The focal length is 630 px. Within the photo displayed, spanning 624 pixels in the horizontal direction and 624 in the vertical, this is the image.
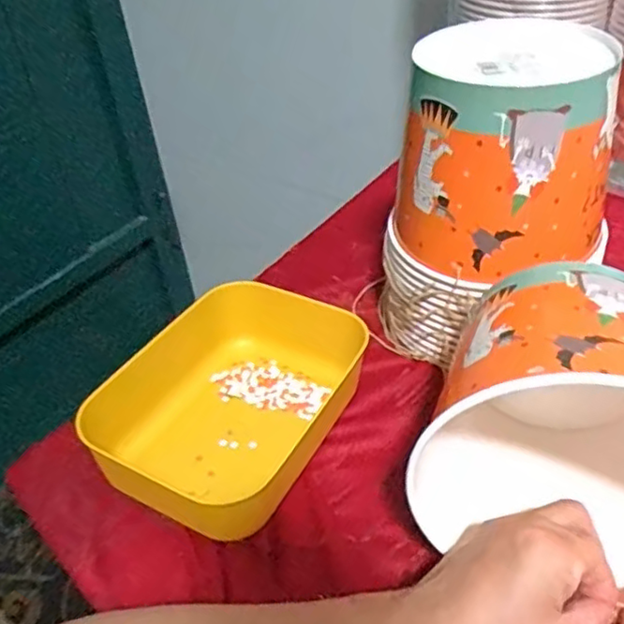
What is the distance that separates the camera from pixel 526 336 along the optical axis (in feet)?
1.05

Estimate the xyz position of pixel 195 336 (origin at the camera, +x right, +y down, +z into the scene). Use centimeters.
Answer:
(-9.2, 2.0, 49.7)

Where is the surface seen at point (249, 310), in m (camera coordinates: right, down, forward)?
(-0.051, -0.001, 0.515)

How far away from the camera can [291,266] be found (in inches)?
25.68

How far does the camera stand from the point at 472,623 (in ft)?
0.95

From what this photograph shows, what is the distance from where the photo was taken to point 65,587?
391mm

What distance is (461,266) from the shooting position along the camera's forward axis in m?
0.44

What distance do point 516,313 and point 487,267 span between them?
0.09 m

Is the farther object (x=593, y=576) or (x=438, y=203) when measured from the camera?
(x=438, y=203)

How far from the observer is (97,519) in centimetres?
40.2

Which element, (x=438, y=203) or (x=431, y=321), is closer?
(x=438, y=203)

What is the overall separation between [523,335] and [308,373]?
0.22 m

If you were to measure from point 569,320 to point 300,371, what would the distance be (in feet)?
0.78

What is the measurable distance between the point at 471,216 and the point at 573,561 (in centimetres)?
21.7

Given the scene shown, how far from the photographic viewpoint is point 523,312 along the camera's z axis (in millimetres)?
348

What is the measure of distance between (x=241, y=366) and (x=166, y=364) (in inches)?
2.59

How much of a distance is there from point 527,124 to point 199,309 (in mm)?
271

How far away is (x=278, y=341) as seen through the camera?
0.52m

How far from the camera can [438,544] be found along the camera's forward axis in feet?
1.15

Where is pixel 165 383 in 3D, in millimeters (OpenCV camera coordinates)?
(-112, 55, 480)

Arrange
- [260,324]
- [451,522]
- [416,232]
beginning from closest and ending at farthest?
[451,522], [416,232], [260,324]

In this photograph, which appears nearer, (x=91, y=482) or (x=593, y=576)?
(x=593, y=576)

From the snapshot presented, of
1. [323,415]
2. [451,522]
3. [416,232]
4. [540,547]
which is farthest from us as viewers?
[416,232]
